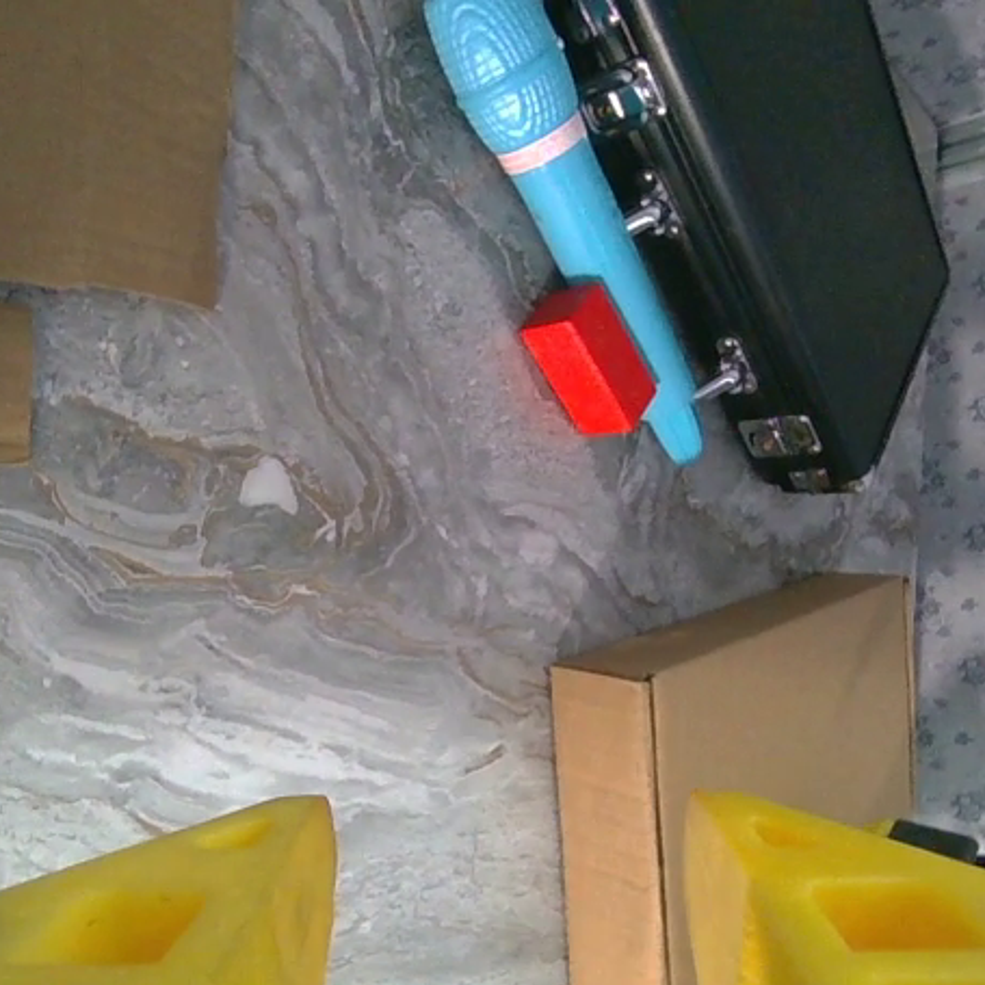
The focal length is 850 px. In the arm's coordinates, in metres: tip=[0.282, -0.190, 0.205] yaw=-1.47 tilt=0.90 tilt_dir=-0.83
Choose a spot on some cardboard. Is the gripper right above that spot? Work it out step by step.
Cardboard: at (37, 141)
Spot straight below the gripper: (5, 674)
Gap right in the image ≈ 0.000 m
Gap up in the image ≈ 0.141 m
Image right, in the arm's axes = (cos(yaw), sin(yaw)) = (cos(-1.47), sin(-1.47)) = (0.101, -0.995)
Image up, in the arm's axes = (-sin(yaw), cos(yaw)) = (0.995, 0.101)
Move = gap right × image right + gap up × image up = 0.000 × (0.101, -0.995) + 0.141 × (0.995, 0.101) = (0.140, 0.014) m
Goal = tip + move = (0.282, -0.190) + (0.140, 0.014) = (0.422, -0.176) m
Distance to move = √(0.140² + 0.014²) = 0.141 m
Lined up (within 0.02 m)? 0.141 ≥ 0.02, so no
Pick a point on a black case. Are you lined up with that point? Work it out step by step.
Black case: at (797, 260)
Spot straight below the gripper: (5, 674)
Gap right in the image ≈ 0.320 m
Gap up in the image ≈ 0.173 m
Image right, in the arm's axes = (cos(yaw), sin(yaw)) = (cos(-1.47), sin(-1.47)) = (0.101, -0.995)
Image up, in the arm's axes = (-sin(yaw), cos(yaw)) = (0.995, 0.101)
Move = gap right × image right + gap up × image up = 0.320 × (0.101, -0.995) + 0.173 × (0.995, 0.101) = (0.204, -0.301) m
Goal = tip + move = (0.282, -0.190) + (0.204, -0.301) = (0.486, -0.491) m
Distance to move = √(0.204² + (-0.301)²) = 0.364 m
Lined up (within 0.02 m)? 0.364 ≥ 0.02, so no
